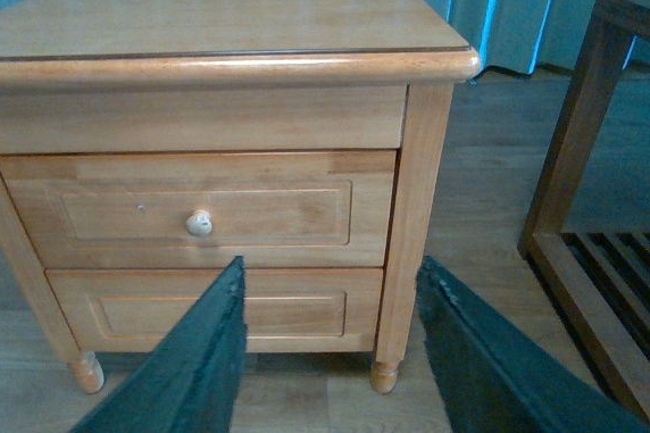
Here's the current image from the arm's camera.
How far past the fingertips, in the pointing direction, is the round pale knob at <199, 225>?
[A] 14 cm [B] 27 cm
[B]
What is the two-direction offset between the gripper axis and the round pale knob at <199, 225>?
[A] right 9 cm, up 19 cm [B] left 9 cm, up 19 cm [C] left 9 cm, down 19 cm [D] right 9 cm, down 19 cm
[C]
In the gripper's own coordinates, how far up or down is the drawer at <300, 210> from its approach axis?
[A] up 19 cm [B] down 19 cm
[B]
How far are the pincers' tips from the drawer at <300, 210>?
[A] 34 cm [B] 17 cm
[A]
